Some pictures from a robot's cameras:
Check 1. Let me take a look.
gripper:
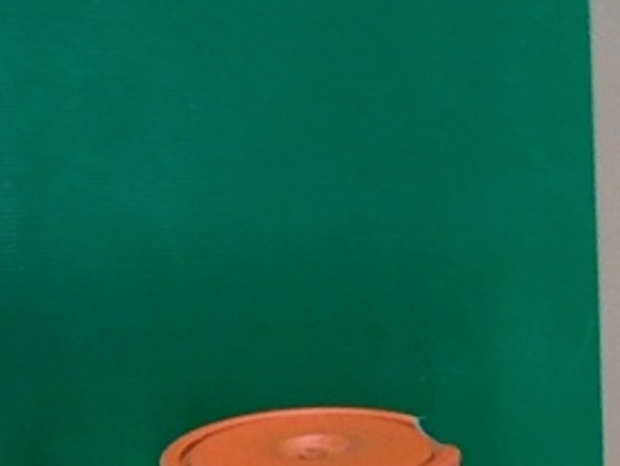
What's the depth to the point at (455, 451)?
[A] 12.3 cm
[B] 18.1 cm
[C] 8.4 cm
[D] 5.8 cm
[A] 12.3 cm
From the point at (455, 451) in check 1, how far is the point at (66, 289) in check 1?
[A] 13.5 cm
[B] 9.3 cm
[B] 9.3 cm
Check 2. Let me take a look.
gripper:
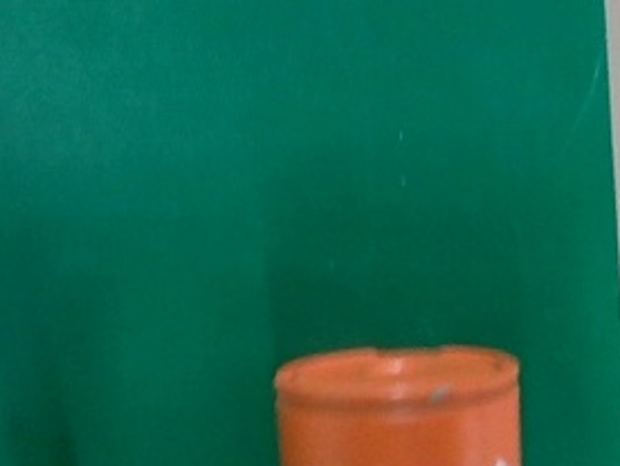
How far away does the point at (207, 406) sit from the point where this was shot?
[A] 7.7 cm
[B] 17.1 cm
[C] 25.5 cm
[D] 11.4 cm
[B] 17.1 cm
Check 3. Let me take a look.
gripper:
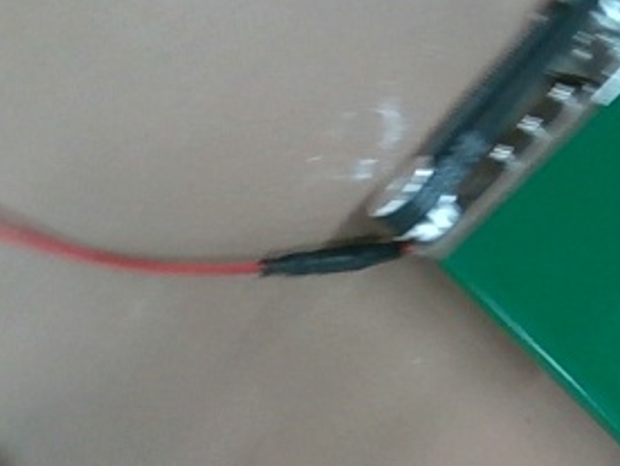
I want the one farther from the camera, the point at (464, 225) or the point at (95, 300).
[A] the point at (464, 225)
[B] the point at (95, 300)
[B] the point at (95, 300)
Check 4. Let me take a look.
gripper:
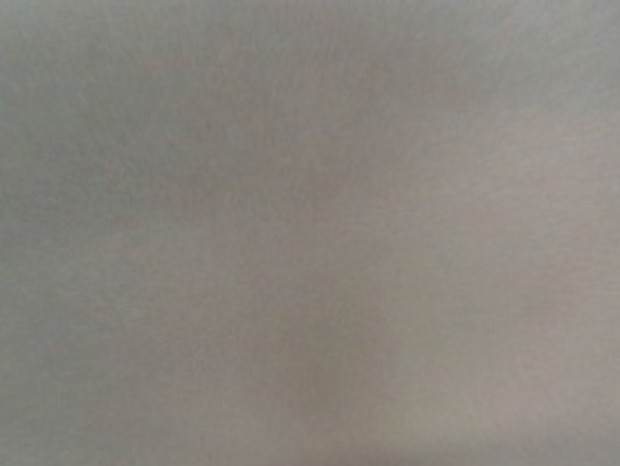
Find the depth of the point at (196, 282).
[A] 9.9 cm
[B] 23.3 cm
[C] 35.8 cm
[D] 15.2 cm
[D] 15.2 cm
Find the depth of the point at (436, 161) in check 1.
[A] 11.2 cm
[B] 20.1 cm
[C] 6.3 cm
[B] 20.1 cm
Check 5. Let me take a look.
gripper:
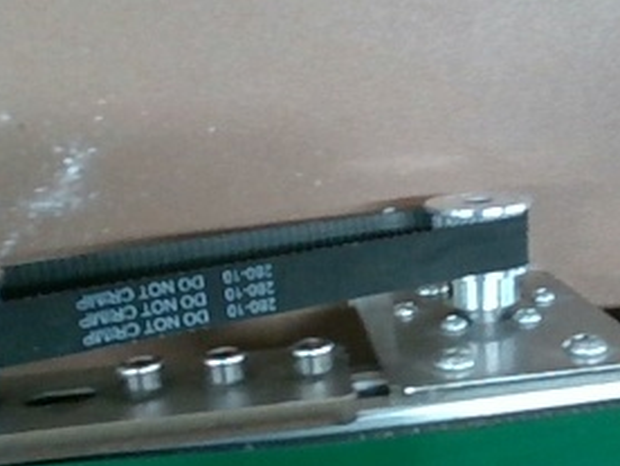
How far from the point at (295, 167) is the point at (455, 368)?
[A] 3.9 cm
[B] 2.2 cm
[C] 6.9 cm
[C] 6.9 cm
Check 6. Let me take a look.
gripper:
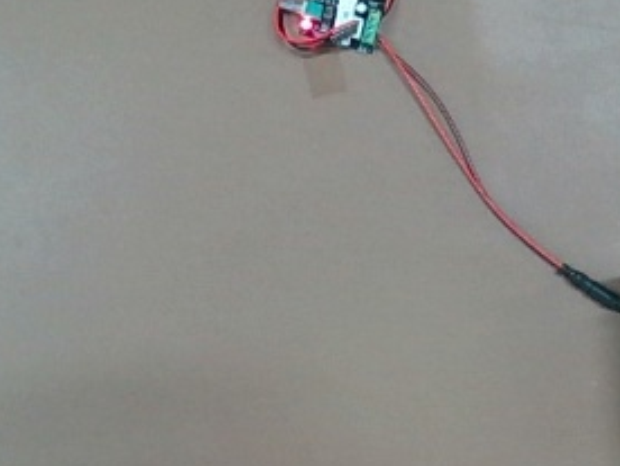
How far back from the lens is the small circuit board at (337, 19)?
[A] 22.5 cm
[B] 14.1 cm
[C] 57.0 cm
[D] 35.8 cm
[C] 57.0 cm
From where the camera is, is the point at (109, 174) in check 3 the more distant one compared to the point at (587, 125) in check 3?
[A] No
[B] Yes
[B] Yes
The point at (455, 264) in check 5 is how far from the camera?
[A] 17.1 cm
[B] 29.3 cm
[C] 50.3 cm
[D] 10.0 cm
[A] 17.1 cm
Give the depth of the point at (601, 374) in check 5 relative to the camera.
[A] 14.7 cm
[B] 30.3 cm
[A] 14.7 cm
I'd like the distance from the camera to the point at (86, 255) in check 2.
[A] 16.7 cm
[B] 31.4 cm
[A] 16.7 cm
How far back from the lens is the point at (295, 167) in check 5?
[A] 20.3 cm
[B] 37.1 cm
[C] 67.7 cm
[A] 20.3 cm
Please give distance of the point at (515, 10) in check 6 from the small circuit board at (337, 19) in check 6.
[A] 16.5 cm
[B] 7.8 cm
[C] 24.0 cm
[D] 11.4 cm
[D] 11.4 cm
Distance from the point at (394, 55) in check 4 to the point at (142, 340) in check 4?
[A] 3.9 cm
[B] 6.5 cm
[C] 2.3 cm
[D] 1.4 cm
[B] 6.5 cm
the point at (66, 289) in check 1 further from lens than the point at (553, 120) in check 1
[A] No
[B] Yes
[A] No
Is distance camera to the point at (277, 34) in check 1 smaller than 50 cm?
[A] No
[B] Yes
[B] Yes
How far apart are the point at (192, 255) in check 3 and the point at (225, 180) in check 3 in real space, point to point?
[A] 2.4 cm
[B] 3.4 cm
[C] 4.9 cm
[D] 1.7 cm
[B] 3.4 cm
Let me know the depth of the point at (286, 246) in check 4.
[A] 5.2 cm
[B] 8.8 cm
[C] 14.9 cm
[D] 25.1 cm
[C] 14.9 cm
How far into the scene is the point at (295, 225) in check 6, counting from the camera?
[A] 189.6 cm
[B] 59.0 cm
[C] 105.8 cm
[B] 59.0 cm
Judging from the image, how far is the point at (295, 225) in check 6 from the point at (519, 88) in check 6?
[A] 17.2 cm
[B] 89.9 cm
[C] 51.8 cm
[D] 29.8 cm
[A] 17.2 cm
